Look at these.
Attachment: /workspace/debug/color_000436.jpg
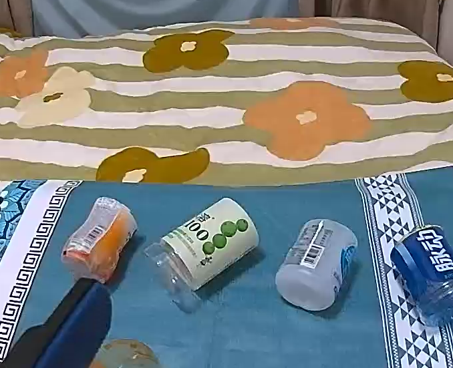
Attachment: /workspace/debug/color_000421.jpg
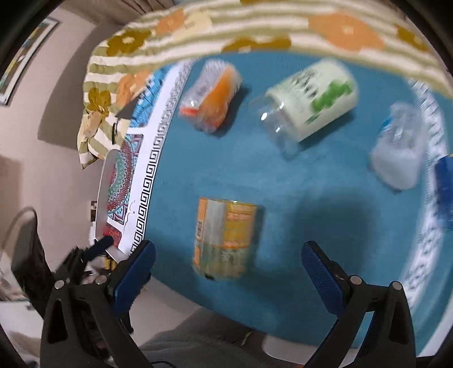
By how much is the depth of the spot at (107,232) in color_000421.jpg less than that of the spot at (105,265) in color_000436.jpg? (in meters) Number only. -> 0.11
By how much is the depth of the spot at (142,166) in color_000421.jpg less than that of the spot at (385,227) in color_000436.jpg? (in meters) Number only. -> 0.17
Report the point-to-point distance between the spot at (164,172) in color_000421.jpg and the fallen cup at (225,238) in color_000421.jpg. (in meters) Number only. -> 0.16
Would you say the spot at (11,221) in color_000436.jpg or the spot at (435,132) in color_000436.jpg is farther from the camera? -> spot at (435,132) in color_000436.jpg
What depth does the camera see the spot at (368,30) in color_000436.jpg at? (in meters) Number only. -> 1.25
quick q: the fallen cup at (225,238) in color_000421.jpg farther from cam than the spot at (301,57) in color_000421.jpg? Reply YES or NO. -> NO
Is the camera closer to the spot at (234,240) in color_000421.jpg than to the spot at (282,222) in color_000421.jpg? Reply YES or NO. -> YES
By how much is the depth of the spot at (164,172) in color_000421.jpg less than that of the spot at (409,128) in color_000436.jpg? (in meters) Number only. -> 0.58
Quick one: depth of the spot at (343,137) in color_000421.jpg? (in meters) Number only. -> 0.16
